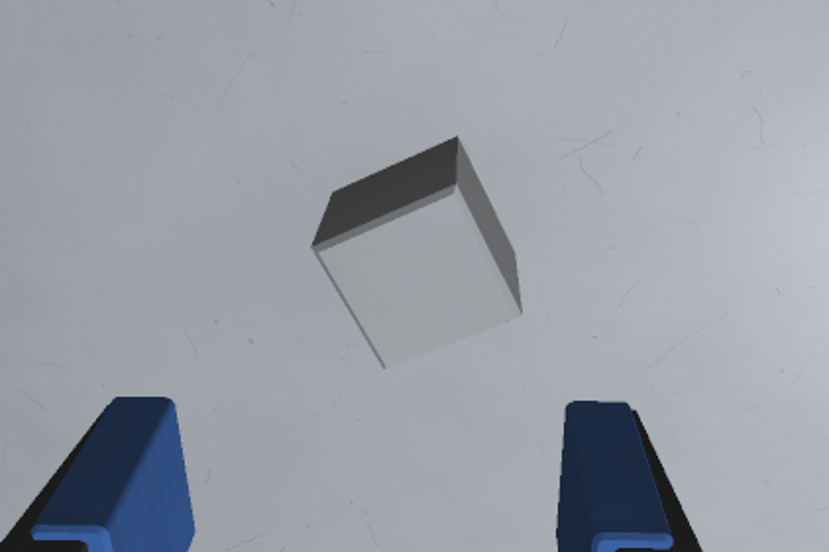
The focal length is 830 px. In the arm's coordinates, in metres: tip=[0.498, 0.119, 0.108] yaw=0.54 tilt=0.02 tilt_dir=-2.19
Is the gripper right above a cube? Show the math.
Cube: pixel (419, 254)
Where the gripper would land: (422, 144)
Gap right in the image ≈ 0.002 m
Gap up in the image ≈ -0.015 m
Image right, in the arm's axes = (cos(yaw), sin(yaw)) = (cos(0.54), sin(0.54)) = (0.858, 0.514)
Image up, in the arm's axes = (-sin(yaw), cos(yaw)) = (-0.514, 0.858)
Move = gap right × image right + gap up × image up = 0.002 × (0.858, 0.514) + (-0.015) × (-0.514, 0.858) = (0.009, -0.012) m
New position = tip + move = (0.498, 0.119) + (0.009, -0.012) = (0.507, 0.107) m
Length of the move = √(0.009² + (-0.012)²) = 0.015 m
Lined up (within 0.02 m)? 0.015 < 0.02, so yes
